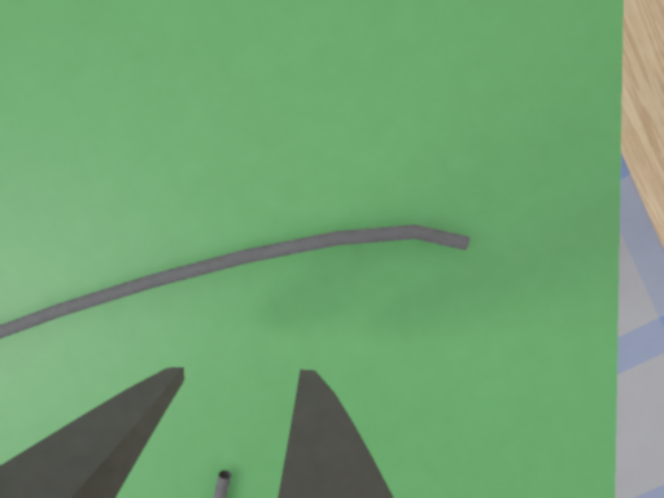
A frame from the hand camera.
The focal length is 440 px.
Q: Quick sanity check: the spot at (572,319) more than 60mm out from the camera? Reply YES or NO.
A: YES
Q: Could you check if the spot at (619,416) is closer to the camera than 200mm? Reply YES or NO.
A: YES
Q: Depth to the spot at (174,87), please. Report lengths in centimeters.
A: Approx. 12.9cm
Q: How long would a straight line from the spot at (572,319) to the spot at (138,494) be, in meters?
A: Approx. 0.162m
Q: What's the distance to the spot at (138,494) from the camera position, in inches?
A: Approx. 6.3in
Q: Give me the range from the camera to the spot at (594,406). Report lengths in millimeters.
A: Approx. 148mm
